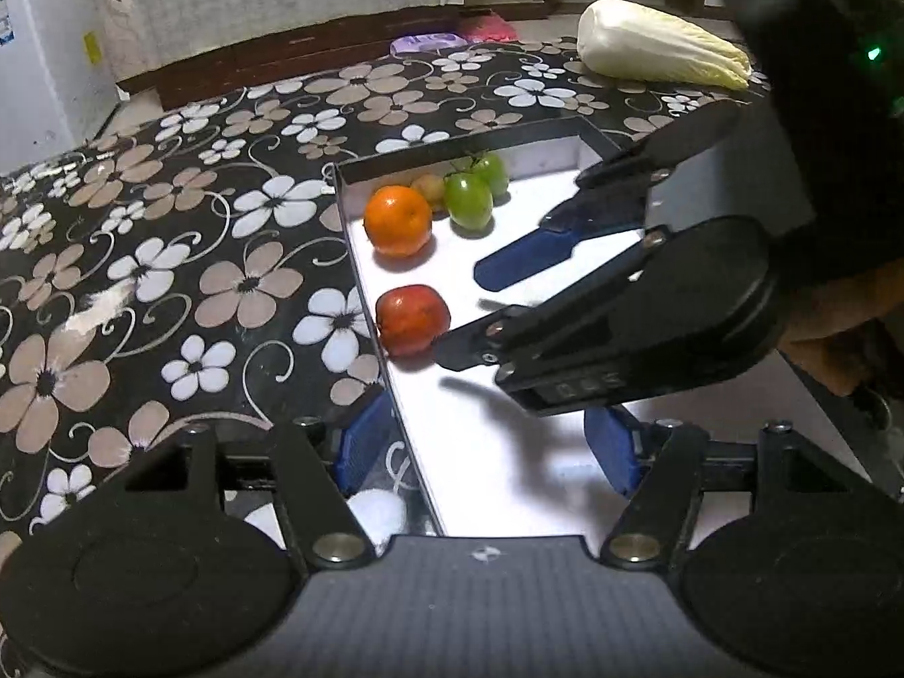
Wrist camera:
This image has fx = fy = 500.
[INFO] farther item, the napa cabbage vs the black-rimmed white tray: the napa cabbage
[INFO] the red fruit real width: 3.4 centimeters
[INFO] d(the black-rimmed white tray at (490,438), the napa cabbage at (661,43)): 42.4 centimeters
